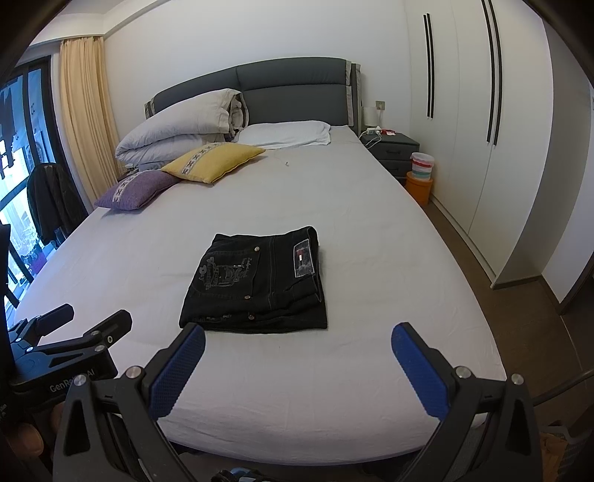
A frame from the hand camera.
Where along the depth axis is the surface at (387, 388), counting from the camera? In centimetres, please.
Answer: 26
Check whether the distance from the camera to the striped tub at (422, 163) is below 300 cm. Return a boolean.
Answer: true
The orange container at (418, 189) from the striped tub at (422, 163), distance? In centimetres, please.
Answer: 23
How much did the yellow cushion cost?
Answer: Can't tell from the photo
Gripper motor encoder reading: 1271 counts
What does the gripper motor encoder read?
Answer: The gripper motor encoder reads 1271 counts.
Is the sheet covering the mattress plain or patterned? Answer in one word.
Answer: Plain
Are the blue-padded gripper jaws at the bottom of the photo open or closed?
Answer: They are open
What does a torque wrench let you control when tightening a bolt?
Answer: How much torque is applied
